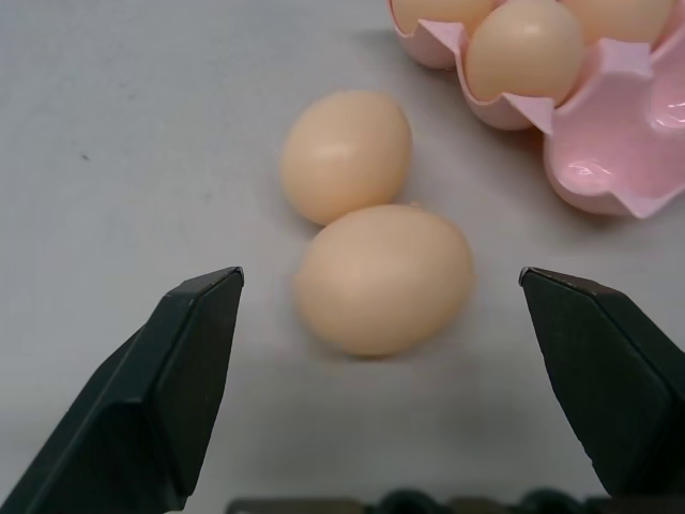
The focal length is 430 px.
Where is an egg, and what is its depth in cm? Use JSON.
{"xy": [383, 278], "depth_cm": 9.6}
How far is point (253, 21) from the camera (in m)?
0.196
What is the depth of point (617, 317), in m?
0.070
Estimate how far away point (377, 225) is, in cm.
10.2
